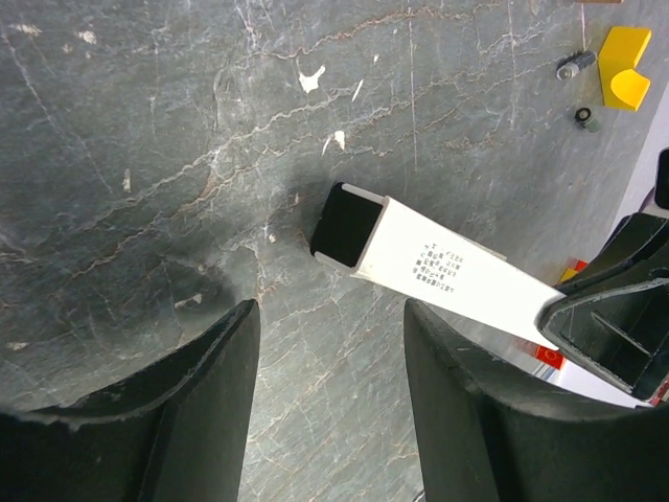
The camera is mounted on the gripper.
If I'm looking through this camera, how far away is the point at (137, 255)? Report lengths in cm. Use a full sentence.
Looking through the camera, the point at (137, 255) is about 11.9 centimeters away.

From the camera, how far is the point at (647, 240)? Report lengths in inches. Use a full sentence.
The distance from the camera to the point at (647, 240) is 10.2 inches.

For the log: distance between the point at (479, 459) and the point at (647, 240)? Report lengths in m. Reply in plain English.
Straight-line distance, the point at (479, 459) to the point at (647, 240): 0.249 meters.

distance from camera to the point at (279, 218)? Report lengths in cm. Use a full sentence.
From the viewpoint of this photo, the point at (279, 218) is 15.1 centimeters away.

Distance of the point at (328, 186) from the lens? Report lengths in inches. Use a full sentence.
The range from the camera to the point at (328, 186) is 6.5 inches.

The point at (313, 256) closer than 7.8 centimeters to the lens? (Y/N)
N

